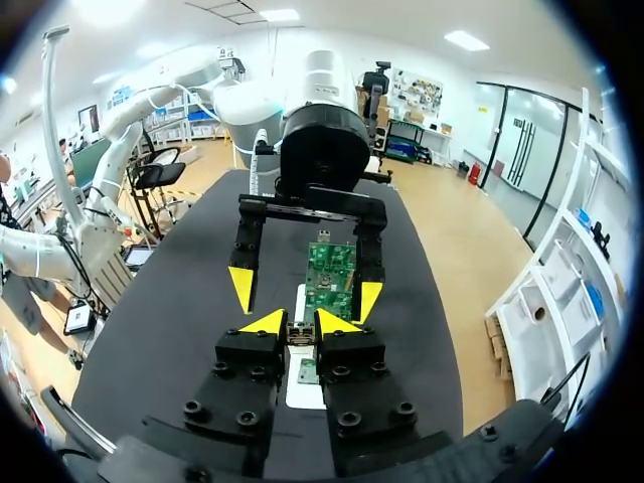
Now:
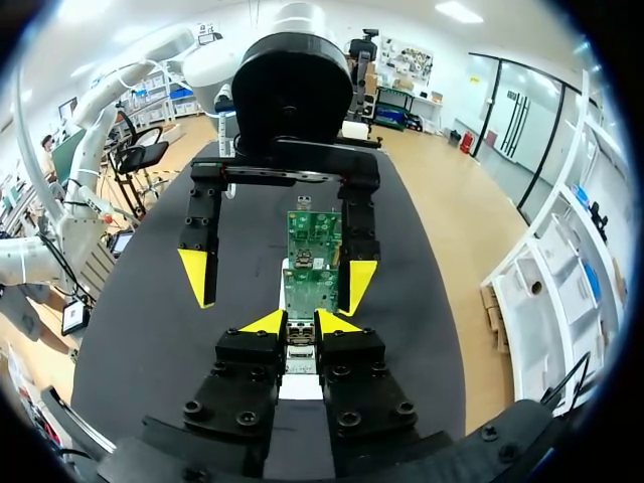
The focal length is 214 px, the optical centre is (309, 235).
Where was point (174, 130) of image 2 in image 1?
[190, 152]
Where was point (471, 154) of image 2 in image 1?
[479, 185]
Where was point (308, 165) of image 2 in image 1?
[332, 208]
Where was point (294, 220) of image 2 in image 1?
[314, 251]
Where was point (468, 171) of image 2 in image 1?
[475, 203]
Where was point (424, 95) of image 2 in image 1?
[433, 127]
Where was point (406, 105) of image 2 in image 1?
[416, 137]
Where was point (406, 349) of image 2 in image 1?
[407, 367]
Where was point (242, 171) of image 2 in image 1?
[279, 209]
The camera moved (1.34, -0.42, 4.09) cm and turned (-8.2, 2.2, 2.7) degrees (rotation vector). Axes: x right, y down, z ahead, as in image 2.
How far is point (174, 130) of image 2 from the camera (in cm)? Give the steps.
Same point in image 1: (190, 152)
Lens distortion: too large to triangulate
Depth by eye ≈ 250.6 cm
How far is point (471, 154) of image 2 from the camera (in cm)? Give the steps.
Same point in image 1: (479, 185)
Lens distortion: too large to triangulate
Depth by eye ≈ 304.3 cm
